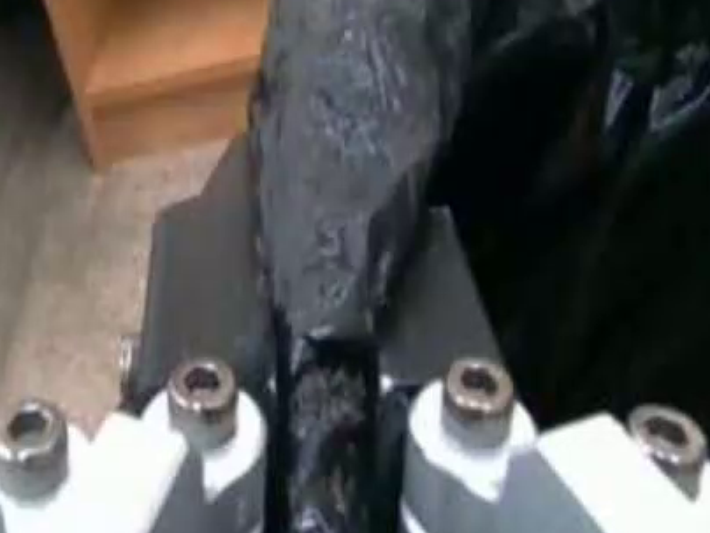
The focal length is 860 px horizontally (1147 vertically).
which one is more distant the surface at [308, 319] or the surface at [677, 162]
Answer: surface at [677, 162]
Does the gap between the lens and the surface at [190, 166] exceed 1500mm? Answer yes or no.
Answer: No
How far is the surface at [431, 85] from where the picture was taken, in millimeters? Digits only.
Answer: 122
What's the camera's distance to the surface at [97, 194], in millimeters? Digits only.
Answer: 778
